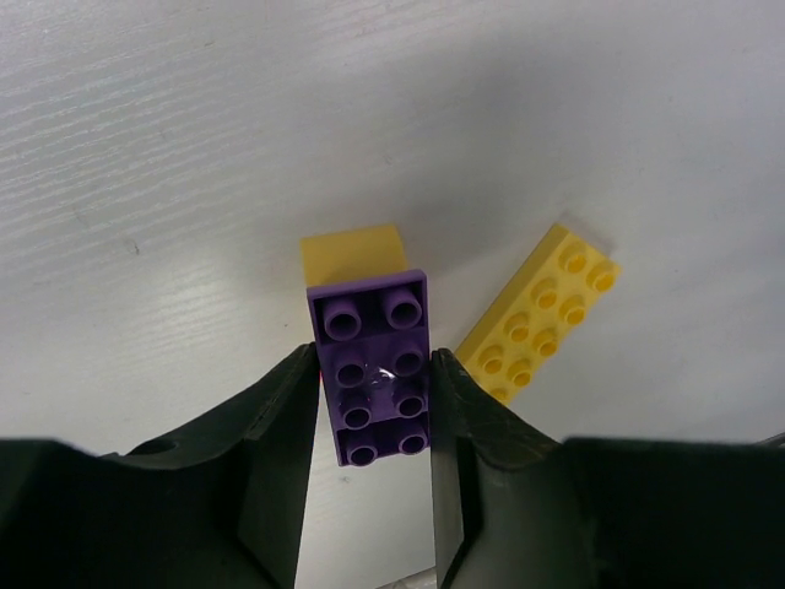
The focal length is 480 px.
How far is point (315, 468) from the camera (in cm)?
20.4
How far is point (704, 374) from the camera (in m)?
0.236
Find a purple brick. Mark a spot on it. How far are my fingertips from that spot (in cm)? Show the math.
Where the fingertips would meet: pixel (369, 356), depth ~ 14.9 cm
Purple brick: pixel (369, 322), depth ~ 12.8 cm
Forward = object depth - fingertip depth = 12.8 - 14.9 = -2.1 cm
Right of the fingertips ~ 0.1 cm
Down from the fingertips ~ -1.2 cm
Distance = sqrt(forward**2 + right**2 + down**2) = sqrt((-2.1)**2 + 0.1**2 + (-1.2)**2) = 2.4 cm
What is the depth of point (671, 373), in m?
0.229
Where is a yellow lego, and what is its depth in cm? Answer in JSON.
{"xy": [566, 275], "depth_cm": 17.2}
